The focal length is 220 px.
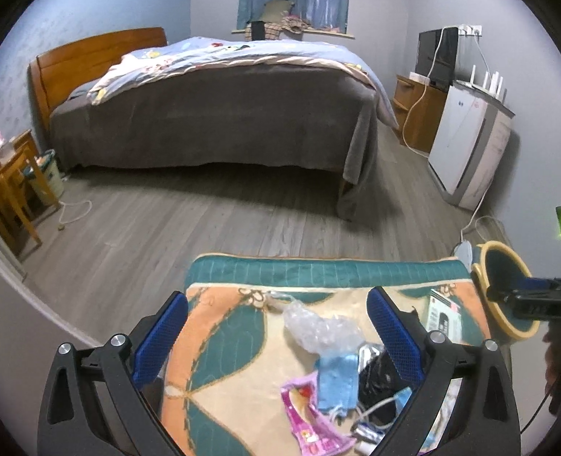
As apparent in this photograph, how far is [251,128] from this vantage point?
693 millimetres

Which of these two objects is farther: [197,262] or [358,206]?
[358,206]

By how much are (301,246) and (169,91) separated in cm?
74.8

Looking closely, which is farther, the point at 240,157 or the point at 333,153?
the point at 240,157

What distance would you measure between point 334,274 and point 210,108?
0.677 m

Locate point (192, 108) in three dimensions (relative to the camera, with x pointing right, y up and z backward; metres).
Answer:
(-0.316, 0.433, -0.681)

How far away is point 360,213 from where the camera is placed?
2.658 ft

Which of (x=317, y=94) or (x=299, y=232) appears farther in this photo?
(x=299, y=232)

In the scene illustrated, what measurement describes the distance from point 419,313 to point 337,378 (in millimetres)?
178

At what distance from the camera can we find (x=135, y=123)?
74.4cm

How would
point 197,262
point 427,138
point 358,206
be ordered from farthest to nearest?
point 427,138, point 358,206, point 197,262

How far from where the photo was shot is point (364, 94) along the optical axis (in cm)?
53.9

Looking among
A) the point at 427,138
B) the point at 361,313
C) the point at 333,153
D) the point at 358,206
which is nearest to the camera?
the point at 361,313

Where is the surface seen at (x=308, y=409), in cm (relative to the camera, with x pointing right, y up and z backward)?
(3.2, -20.6, -19.2)

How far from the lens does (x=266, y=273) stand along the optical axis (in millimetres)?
330

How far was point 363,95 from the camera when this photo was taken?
53.8 centimetres

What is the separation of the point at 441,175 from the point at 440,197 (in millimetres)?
141

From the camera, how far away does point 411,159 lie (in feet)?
4.006

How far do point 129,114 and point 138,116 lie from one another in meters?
0.058

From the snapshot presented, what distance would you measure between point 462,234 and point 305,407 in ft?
3.196

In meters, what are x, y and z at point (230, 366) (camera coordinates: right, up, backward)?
(-0.062, -0.174, -0.237)

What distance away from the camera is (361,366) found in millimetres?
210

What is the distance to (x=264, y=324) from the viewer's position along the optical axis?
0.282 meters
